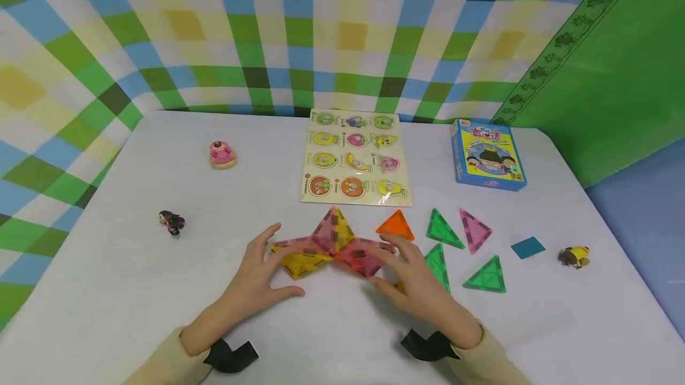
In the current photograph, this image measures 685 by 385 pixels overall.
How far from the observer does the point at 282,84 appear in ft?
1.932

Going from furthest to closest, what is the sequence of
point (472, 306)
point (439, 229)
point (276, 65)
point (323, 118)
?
point (323, 118) → point (276, 65) → point (439, 229) → point (472, 306)

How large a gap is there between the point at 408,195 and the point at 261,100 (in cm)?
44.2

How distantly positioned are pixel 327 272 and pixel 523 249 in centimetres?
35.8

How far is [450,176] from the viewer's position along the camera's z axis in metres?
0.542

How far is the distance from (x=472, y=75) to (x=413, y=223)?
385 millimetres

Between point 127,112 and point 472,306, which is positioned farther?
point 127,112

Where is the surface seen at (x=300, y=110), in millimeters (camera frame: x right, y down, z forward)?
(-98, -240, 657)

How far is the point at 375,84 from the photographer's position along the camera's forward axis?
56.0cm

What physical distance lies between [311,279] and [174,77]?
56.3 centimetres

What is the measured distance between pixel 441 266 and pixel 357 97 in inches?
17.93

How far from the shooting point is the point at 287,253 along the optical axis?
36.6cm

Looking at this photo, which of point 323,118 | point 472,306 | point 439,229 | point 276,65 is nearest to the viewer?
point 472,306

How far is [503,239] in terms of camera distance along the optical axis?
47.1cm

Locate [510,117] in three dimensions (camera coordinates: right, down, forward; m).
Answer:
(0.446, -0.217, 0.649)

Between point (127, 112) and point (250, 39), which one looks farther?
point (127, 112)

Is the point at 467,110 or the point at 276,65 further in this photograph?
the point at 467,110

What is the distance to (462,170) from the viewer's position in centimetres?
53.1

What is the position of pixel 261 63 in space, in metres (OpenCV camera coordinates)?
(-0.166, -0.312, 0.541)

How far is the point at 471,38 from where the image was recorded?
1.551 ft

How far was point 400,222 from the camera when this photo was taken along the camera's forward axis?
0.475 meters

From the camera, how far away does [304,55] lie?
529 mm

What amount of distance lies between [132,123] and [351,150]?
497 millimetres
